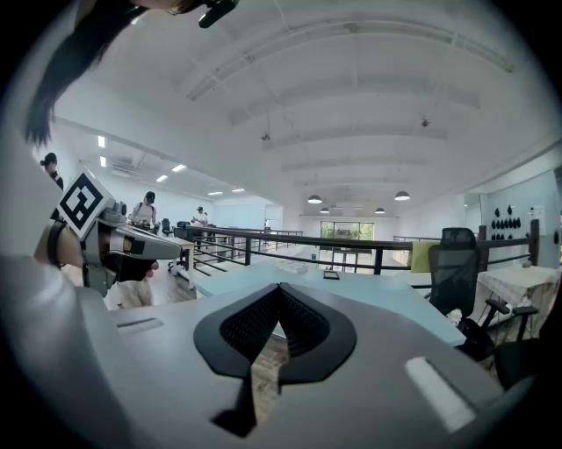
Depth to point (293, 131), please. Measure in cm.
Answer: 315.8
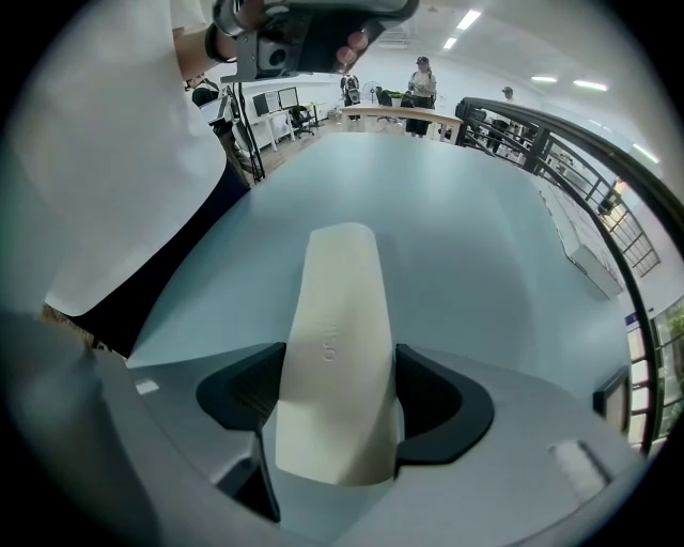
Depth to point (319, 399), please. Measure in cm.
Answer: 6.2
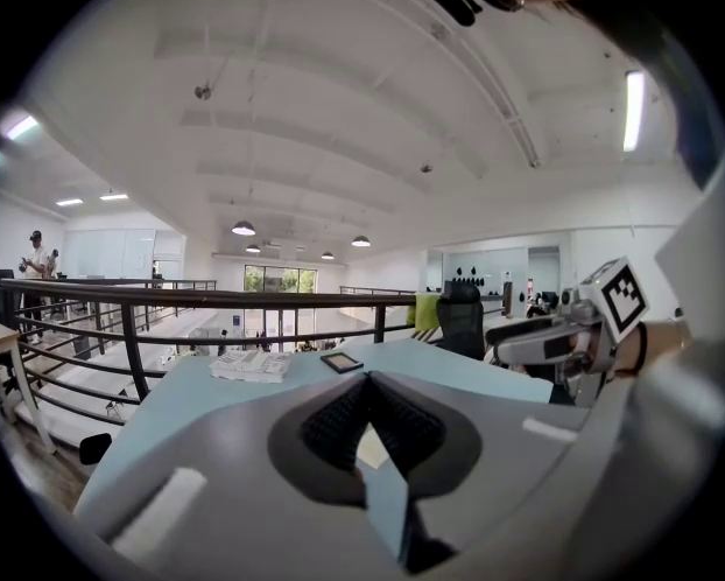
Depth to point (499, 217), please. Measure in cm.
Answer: 292.8
